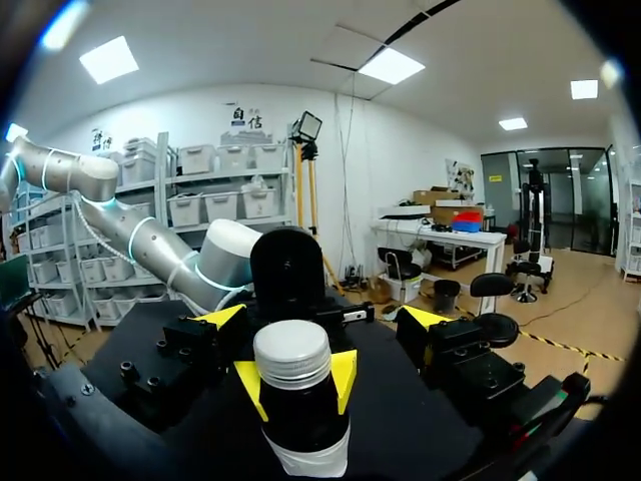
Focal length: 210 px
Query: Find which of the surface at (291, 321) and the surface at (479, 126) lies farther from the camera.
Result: The surface at (479, 126)
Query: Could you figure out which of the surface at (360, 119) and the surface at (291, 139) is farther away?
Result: The surface at (360, 119)
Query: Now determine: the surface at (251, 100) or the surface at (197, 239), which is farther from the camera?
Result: The surface at (251, 100)
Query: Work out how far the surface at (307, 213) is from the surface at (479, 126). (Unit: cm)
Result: 383 centimeters
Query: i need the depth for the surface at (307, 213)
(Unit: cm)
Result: 228 centimeters
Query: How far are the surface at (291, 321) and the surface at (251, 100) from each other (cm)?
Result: 262 centimeters
